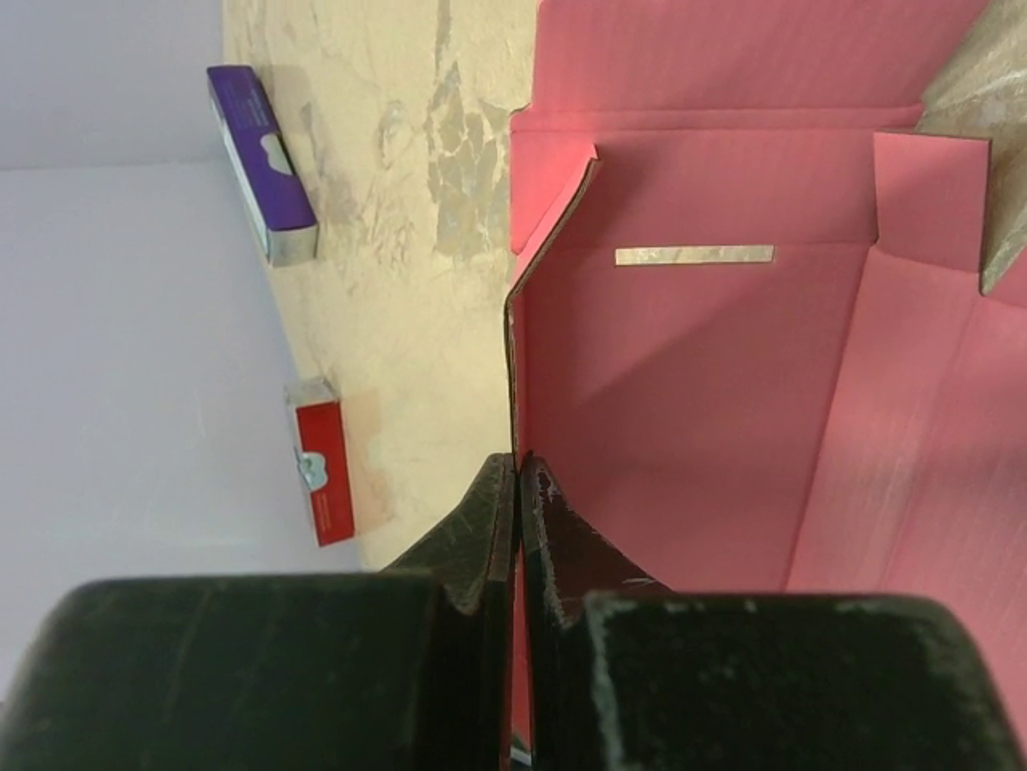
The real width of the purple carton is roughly 4.6 cm.
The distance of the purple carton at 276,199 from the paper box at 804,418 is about 48.1 cm.
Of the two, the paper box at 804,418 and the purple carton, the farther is the purple carton.
